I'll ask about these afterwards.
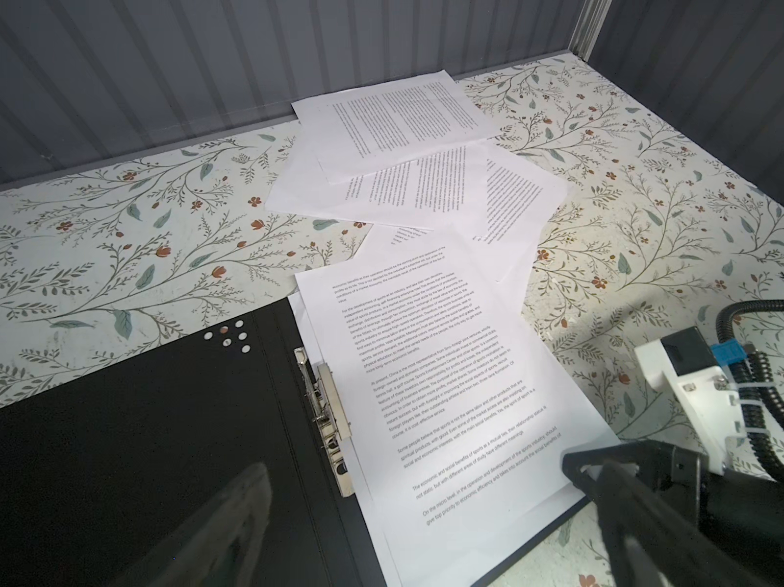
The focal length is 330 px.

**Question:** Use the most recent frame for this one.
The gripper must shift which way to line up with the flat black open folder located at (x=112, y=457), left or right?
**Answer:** Left

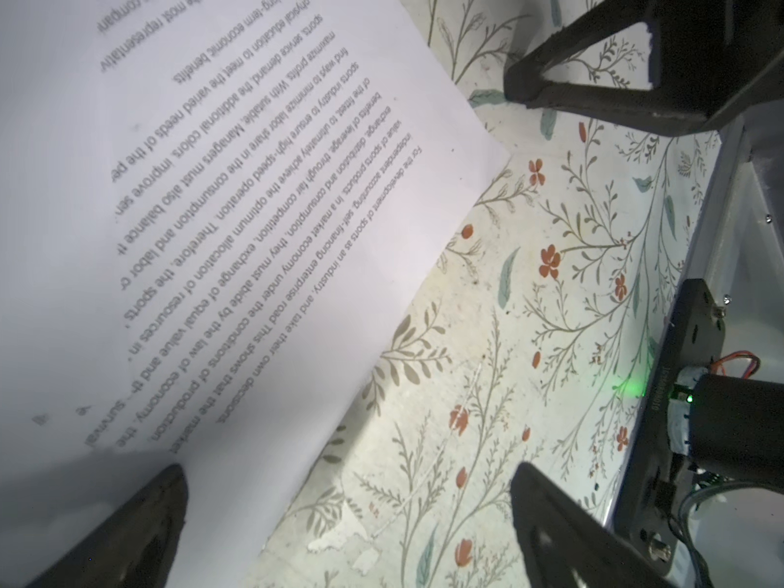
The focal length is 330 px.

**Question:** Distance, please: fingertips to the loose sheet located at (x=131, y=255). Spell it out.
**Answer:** Three inches

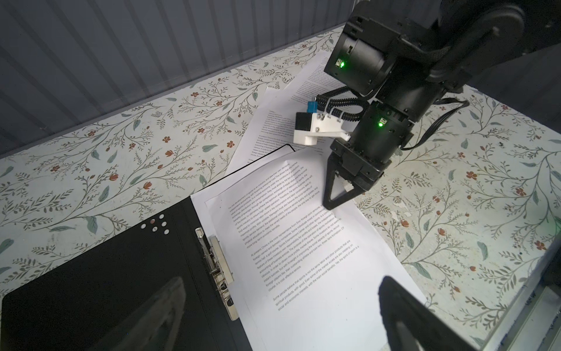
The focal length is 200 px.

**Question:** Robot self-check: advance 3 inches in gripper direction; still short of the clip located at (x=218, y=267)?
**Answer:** Yes

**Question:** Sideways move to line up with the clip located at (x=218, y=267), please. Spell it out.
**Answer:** Three inches left

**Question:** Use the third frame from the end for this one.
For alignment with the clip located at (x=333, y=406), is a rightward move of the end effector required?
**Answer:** No

